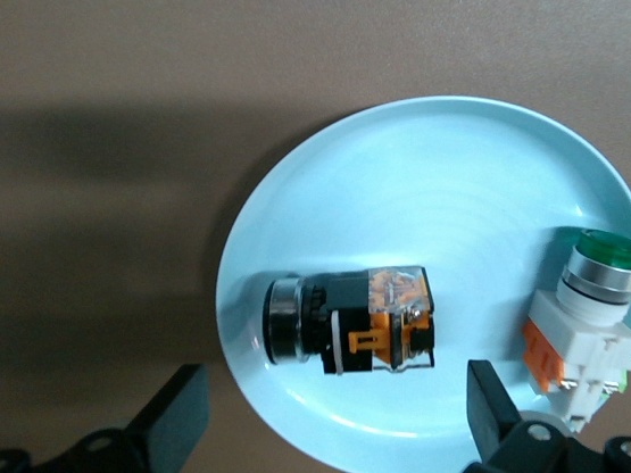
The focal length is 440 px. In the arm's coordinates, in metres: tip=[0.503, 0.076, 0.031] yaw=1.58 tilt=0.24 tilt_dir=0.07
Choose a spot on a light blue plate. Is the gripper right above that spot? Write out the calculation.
Light blue plate: at (473, 189)
Spot straight below the gripper: (340, 363)
Gap right in the image ≈ 0.057 m
Gap up in the image ≈ 0.057 m
Image right, in the arm's axes = (cos(yaw), sin(yaw)) = (cos(1.58), sin(1.58)) = (-0.009, 1.000)
Image up, in the arm's axes = (-sin(yaw), cos(yaw)) = (-1.000, -0.009)
Move = gap right · image right + gap up · image up = 0.057 · (-0.009, 1.000) + 0.057 · (-1.000, -0.009) = (-0.058, 0.056) m
Goal = tip + move = (0.503, 0.076) + (-0.058, 0.056) = (0.445, 0.132) m
Distance to move = √((-0.058)² + 0.056²) = 0.081 m
Lined up (within 0.02 m)? 0.081 ≥ 0.02, so no
